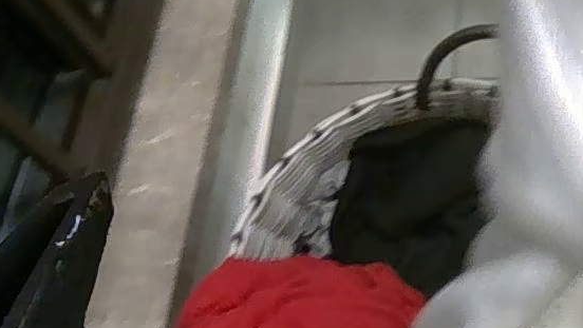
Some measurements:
What's the spatial distance between the point at (80, 55) and the point at (256, 286) (centimeters)?
Answer: Looks like 32.1 centimeters.
Check if the point at (289, 20) is closer to camera than the point at (433, 99).
Answer: no
Could you estimate how far the point at (467, 115) is from the camera (centimeters)?
Answer: Depth: 59.6 centimeters.
Please report the distance between the lens and the point at (339, 165). Report lengths in centimeters.
Answer: I'd say 66.0 centimeters.
Under 76 centimeters from the camera, the point at (305, 74)?
Answer: no
What's the distance from my viewpoint to the point at (256, 286) (centimeters)?
Answer: Close to 54.1 centimeters.
Need depth of the point at (80, 55) from the camera. Report lengths in centimeters.
Answer: Somewhere near 70.6 centimeters.
